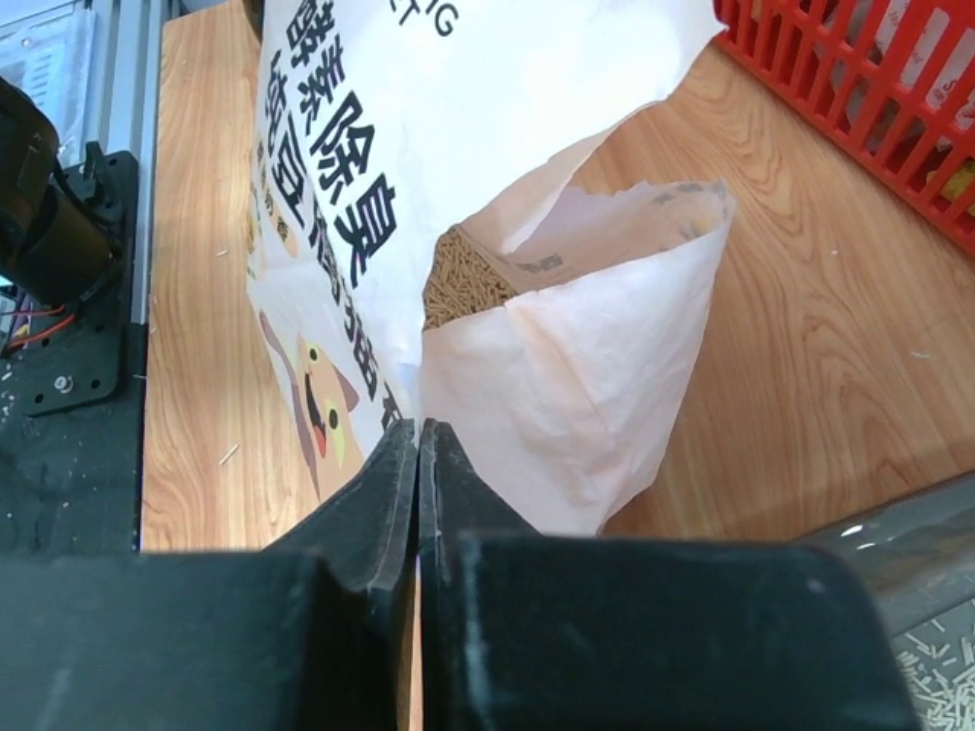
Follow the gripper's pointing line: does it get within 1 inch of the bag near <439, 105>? no
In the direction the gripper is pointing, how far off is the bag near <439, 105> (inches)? Counting only the direction the gripper points, the bag near <439, 105> is ahead of the jaw tips by 2 inches.
